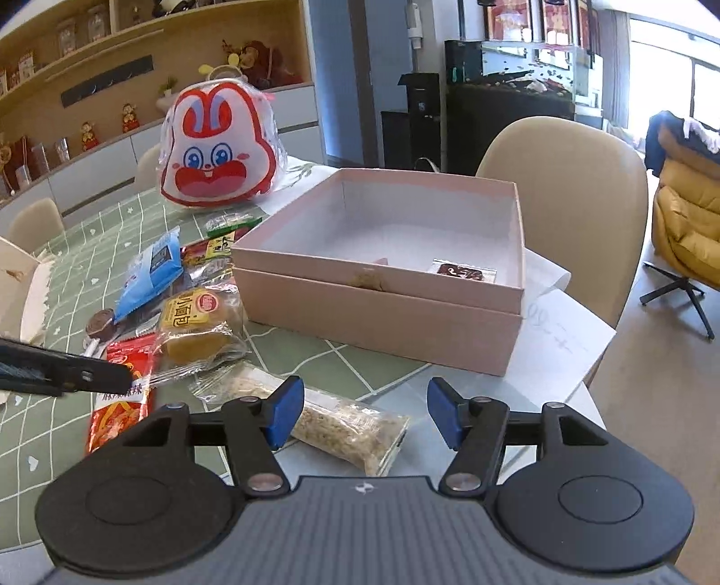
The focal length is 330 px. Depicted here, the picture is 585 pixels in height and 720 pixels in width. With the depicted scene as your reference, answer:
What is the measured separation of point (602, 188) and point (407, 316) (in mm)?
502

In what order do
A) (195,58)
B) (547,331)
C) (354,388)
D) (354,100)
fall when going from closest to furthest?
(354,388) → (547,331) → (195,58) → (354,100)

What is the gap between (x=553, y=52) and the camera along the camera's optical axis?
1301 mm

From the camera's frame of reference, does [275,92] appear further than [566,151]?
Yes

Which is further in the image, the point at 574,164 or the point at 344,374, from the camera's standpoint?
the point at 574,164

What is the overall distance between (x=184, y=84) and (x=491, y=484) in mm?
1775

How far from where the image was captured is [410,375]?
8.26 inches

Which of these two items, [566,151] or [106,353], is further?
[566,151]

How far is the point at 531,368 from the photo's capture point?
20.4cm

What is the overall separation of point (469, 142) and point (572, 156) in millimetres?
1789

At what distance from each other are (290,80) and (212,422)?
5.537 ft

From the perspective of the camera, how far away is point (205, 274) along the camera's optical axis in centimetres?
31.1

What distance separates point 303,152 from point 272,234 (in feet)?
4.483

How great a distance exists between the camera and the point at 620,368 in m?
1.099

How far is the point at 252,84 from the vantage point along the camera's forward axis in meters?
1.272

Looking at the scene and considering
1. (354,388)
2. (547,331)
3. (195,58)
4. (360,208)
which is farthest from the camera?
(195,58)

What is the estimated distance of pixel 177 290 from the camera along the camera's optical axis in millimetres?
296

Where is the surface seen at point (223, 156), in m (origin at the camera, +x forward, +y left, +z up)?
(0.443, 0.214, 0.226)

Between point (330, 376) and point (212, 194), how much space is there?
0.403 metres

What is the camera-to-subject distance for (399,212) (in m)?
0.365

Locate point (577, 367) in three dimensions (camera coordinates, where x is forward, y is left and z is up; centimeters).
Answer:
(19.9, -15.0, -4.4)

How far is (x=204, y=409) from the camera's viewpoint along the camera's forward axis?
0.197 m

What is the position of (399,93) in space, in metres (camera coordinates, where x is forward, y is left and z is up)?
(2.444, -0.303, 1.801)
